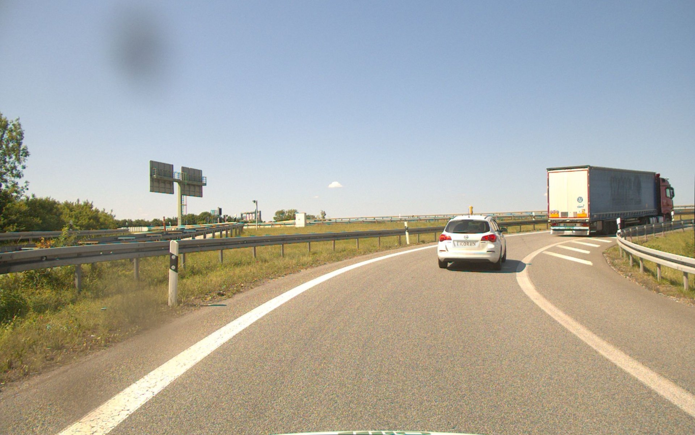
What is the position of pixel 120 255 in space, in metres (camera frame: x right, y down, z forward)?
(-4.58, 0.78, 11.52)

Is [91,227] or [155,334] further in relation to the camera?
[91,227]

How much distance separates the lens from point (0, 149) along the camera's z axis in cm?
3258

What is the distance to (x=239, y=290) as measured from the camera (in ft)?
37.4

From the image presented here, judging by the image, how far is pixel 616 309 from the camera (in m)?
10.3

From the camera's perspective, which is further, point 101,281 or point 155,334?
point 101,281

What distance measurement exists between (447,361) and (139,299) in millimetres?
5121

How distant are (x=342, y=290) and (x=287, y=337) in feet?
15.2

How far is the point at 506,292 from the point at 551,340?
4683 millimetres

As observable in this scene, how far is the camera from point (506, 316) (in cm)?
945

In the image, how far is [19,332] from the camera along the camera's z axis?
7.06 meters

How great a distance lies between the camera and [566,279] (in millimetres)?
14763

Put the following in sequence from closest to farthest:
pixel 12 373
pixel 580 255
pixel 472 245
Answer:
pixel 12 373, pixel 472 245, pixel 580 255

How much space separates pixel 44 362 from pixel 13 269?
3.10m

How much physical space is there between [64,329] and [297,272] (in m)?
8.16

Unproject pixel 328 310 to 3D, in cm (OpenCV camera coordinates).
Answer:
(-41, 150, 953)

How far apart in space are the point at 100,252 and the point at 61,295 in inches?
51.0

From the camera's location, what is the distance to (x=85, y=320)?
799 centimetres

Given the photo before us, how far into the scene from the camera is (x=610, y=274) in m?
16.0

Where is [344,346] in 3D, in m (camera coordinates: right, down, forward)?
(-0.11, 1.51, 7.01)

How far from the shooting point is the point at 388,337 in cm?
754

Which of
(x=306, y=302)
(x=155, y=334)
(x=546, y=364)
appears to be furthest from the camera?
(x=306, y=302)
